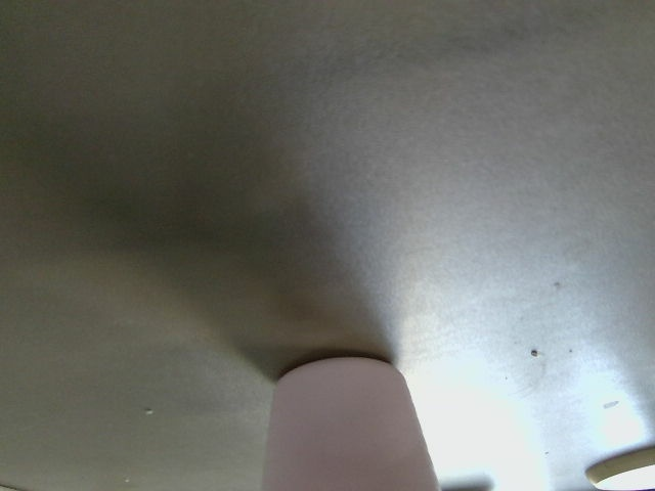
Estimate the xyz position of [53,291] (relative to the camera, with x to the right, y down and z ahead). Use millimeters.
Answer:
(-81, 14, 138)

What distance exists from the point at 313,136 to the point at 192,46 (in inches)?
1.16

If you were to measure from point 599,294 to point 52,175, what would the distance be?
169 millimetres

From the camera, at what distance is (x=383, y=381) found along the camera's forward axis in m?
0.182

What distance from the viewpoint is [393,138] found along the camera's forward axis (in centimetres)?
10.2

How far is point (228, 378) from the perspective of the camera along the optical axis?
0.652 feet

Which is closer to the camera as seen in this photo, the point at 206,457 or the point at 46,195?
the point at 46,195

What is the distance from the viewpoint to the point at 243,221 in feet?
0.394

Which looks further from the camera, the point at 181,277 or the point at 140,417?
the point at 140,417

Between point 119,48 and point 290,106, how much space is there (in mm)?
32

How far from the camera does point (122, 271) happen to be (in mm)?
133

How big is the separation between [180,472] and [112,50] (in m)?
0.309

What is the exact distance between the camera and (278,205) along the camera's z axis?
116 millimetres

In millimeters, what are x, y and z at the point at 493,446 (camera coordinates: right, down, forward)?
(114, 140, 326)

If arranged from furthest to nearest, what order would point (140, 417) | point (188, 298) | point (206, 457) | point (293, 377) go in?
point (206, 457) > point (140, 417) > point (293, 377) > point (188, 298)

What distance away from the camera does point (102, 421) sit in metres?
0.229

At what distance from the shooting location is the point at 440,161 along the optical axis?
10.9cm

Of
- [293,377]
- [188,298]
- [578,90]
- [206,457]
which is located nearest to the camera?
[578,90]

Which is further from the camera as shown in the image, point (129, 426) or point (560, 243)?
point (129, 426)

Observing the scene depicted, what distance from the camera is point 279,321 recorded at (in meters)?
0.163

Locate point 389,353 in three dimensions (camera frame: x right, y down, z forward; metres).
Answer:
(0.024, 0.044, 0.191)

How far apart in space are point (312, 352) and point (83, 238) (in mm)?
96

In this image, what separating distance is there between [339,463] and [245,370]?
5.9cm
